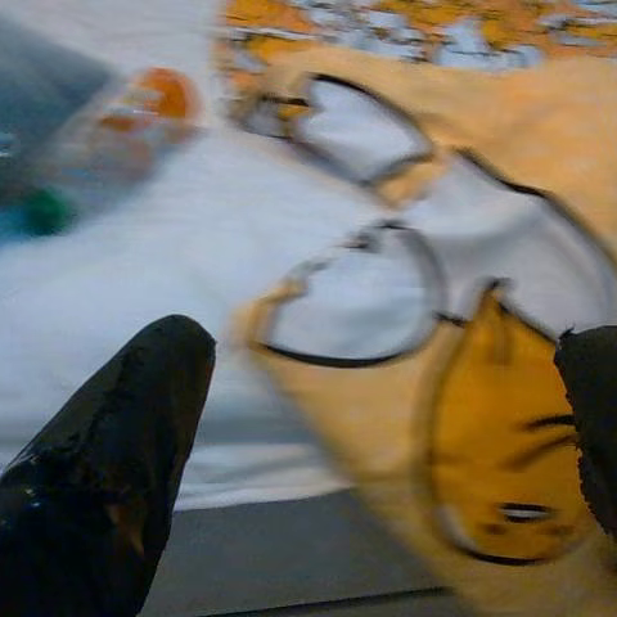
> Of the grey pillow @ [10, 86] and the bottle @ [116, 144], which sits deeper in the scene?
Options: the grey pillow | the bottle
the bottle
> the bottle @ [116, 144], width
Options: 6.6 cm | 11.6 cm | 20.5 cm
6.6 cm
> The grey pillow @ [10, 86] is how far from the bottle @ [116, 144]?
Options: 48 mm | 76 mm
76 mm
